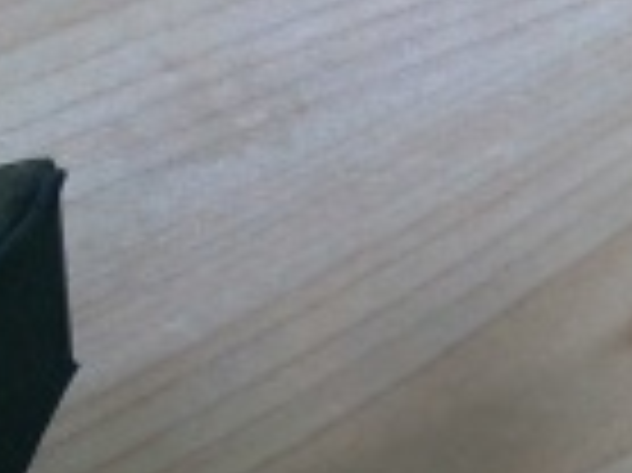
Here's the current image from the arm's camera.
Question: What's the depth to the spot at pixel x=466, y=384 (cm)?
Answer: 12.6 cm

Question: Let me know the depth of the spot at pixel x=143, y=429. [cm]
Answer: 12.0 cm

Question: How distant is the spot at pixel x=229, y=129 from the spot at pixel x=143, y=429 (cm)?
Answer: 4.1 cm

Question: Depth reading at the spot at pixel x=529, y=106 (cm)?
Answer: 14.0 cm

Question: Distance of the spot at pixel x=229, y=129 from the lens (cm)?
Answer: 13.4 cm

